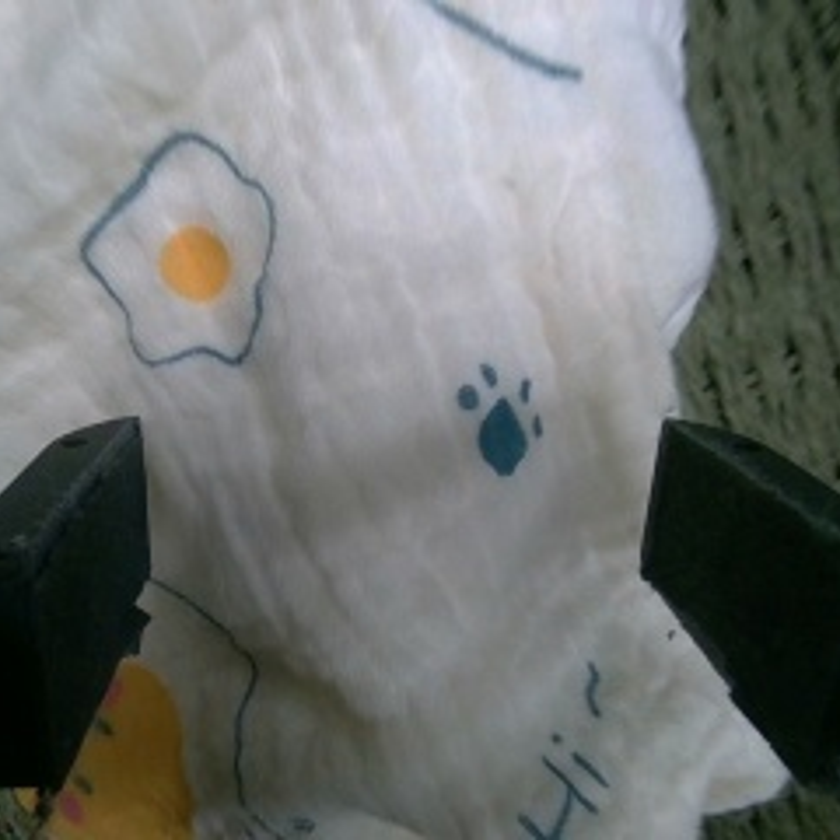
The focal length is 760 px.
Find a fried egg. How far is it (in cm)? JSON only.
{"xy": [190, 260], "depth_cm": 9.8}
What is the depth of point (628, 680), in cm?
10.2
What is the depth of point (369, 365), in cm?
9.7
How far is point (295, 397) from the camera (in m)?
0.098
